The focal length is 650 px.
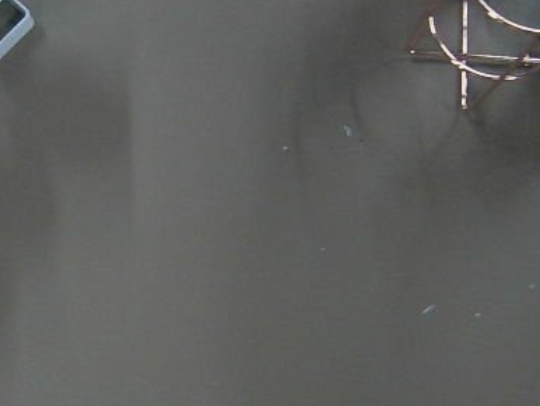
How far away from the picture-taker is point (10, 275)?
431 millimetres

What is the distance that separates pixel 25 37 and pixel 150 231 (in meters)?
0.173

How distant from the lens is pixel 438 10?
50.1 cm

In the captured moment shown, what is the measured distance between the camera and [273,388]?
1.400 feet

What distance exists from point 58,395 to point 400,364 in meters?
0.229

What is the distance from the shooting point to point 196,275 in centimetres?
44.1

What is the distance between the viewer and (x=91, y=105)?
0.463 m

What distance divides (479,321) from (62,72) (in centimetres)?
34.0

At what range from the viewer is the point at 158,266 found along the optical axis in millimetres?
440

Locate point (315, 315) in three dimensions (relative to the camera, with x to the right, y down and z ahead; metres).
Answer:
(0.031, 0.076, 0.440)

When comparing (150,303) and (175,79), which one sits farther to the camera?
(175,79)

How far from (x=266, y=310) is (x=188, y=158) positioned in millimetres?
119

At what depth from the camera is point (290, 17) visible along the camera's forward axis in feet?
1.610

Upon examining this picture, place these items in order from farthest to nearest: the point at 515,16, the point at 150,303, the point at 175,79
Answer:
1. the point at 515,16
2. the point at 175,79
3. the point at 150,303

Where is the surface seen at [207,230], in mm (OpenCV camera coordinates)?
(-43, 19, 449)

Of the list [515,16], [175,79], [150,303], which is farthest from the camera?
[515,16]

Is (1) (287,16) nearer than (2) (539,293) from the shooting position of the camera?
No

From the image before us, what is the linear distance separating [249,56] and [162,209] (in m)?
0.129

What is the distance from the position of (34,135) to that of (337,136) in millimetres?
216

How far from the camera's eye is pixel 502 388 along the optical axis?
439 millimetres

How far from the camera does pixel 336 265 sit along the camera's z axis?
45.0 centimetres

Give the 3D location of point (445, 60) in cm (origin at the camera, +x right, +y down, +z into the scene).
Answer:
(12.7, -10.3, 49.2)

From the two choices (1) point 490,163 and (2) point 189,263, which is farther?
(1) point 490,163
